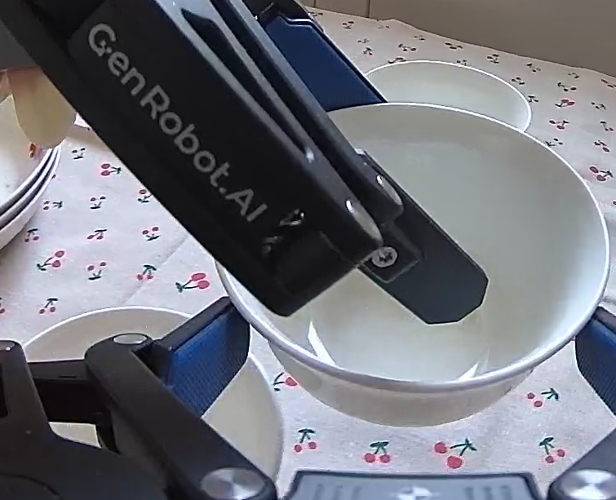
**Question:** Could you figure out which of the point at column 209, row 459 and the point at column 600, row 57 is farther away?
**Answer:** the point at column 600, row 57

**Question:** Which has the larger distance to the camera, the point at column 458, row 432 or the point at column 411, row 13?
**Answer:** the point at column 411, row 13

**Question:** Estimate depth: the point at column 514, row 37.
**Answer:** approximately 752 mm

**Question:** What's the range from the camera to the point at column 183, row 152?
**Answer:** approximately 80 mm

